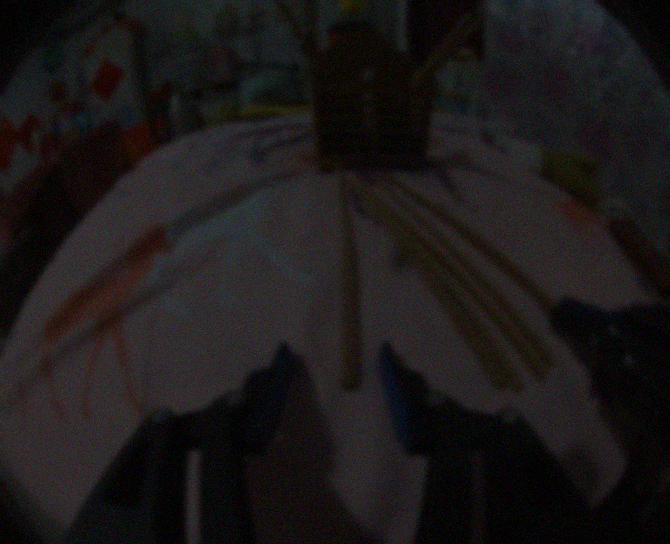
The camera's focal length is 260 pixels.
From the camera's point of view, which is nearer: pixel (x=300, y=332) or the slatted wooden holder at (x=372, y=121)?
pixel (x=300, y=332)
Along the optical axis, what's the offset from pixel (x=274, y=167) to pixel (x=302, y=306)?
-14.7 centimetres
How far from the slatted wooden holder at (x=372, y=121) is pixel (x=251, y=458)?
32.3 centimetres
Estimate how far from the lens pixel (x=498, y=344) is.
12.2 centimetres
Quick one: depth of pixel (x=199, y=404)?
10.5 centimetres
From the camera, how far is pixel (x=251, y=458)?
8.9 centimetres
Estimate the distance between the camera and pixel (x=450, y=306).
14.5 centimetres
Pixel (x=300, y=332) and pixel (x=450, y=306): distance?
9.0 centimetres
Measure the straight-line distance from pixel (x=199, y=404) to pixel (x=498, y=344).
16.2 centimetres
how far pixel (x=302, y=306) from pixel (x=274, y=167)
22.7 centimetres
